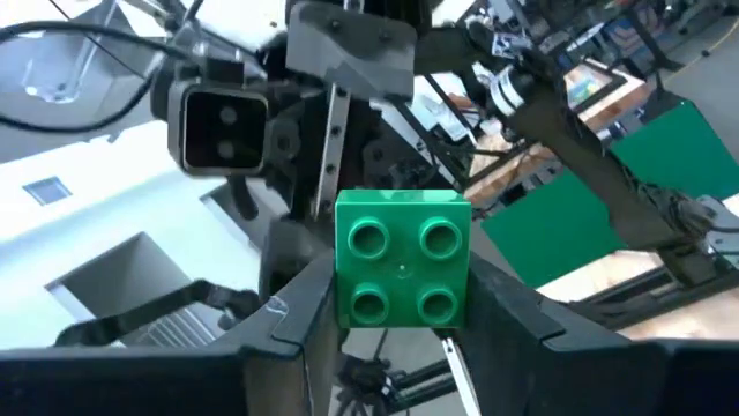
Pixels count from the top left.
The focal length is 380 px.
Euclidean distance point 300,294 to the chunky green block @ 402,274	26 millimeters
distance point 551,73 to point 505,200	1285 millimeters
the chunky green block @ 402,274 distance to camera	90 millimeters
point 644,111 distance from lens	1361 millimeters
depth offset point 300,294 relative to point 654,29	-3757 millimeters
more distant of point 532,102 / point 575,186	point 575,186
